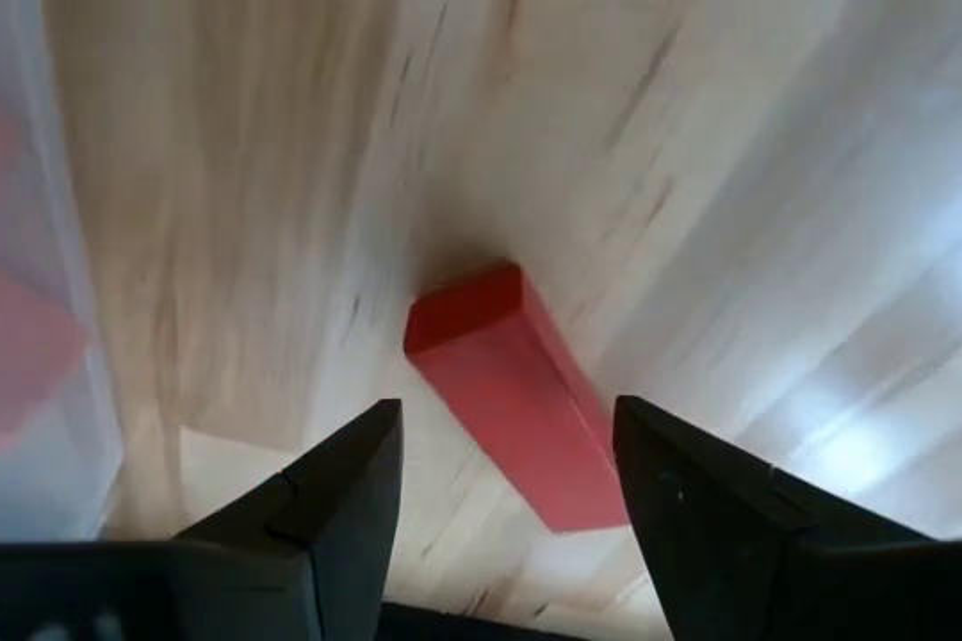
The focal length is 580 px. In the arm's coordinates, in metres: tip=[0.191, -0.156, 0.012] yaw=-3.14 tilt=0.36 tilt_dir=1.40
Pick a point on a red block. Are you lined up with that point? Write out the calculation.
Red block: pixel (487, 349)
Where the gripper would land: (517, 400)
Offset right in the image ≈ -0.006 m
Offset up in the image ≈ 0.013 m
Image right, in the arm's axes = (cos(yaw), sin(yaw)) = (cos(-3.14), sin(-3.14)) = (-1.000, -0.002)
Image up, in the arm's axes = (-sin(yaw), cos(yaw)) = (0.002, -1.000)
Move = offset right × image right + offset up × image up = -0.006 × (-1.000, -0.002) + 0.013 × (0.002, -1.000) = (0.006, -0.013) m
Target = tip + move = (0.191, -0.156) + (0.006, -0.013) = (0.197, -0.169) m
Length of the move = √(0.006² + (-0.013)²) = 0.014 m
Lined up (within 0.02 m)? 0.014 < 0.02, so yes
